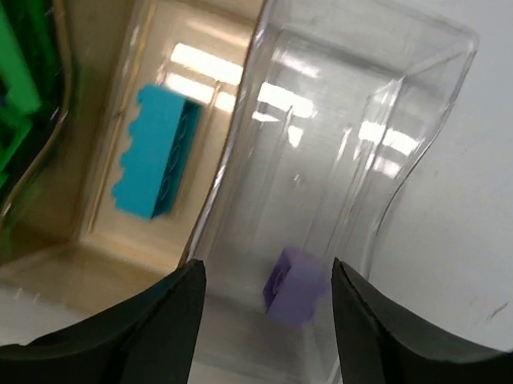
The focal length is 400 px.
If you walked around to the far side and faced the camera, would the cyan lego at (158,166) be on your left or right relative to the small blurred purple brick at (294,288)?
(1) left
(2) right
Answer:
(2)
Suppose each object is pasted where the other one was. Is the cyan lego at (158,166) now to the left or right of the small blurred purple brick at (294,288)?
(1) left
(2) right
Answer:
(2)
